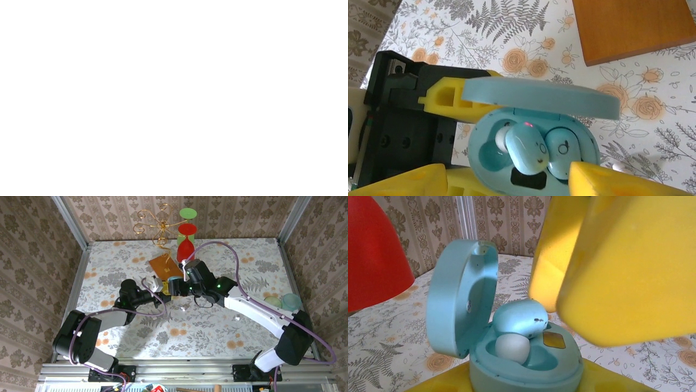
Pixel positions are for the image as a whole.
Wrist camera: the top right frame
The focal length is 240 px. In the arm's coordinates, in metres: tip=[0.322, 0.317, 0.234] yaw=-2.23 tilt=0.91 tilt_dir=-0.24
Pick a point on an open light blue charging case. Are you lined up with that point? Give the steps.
Open light blue charging case: at (485, 158)
Spot straight below the gripper: (520, 174)
Offset right in the image ≈ -0.016 m
Offset up in the image ≈ 0.007 m
Image right, in the arm's axes = (cos(yaw), sin(yaw)) = (cos(-2.23), sin(-2.23)) = (-0.612, -0.790)
Image up, in the arm's axes = (-sin(yaw), cos(yaw)) = (0.790, -0.612)
Move = offset right × image right + offset up × image up = -0.016 × (-0.612, -0.790) + 0.007 × (0.790, -0.612) = (0.015, 0.008) m
New position = tip + move = (0.322, 0.317) + (0.015, 0.008) = (0.337, 0.325) m
Length of the move = √(0.015² + 0.008²) = 0.017 m
Lined up (within 0.02 m)? 0.017 < 0.02, so yes
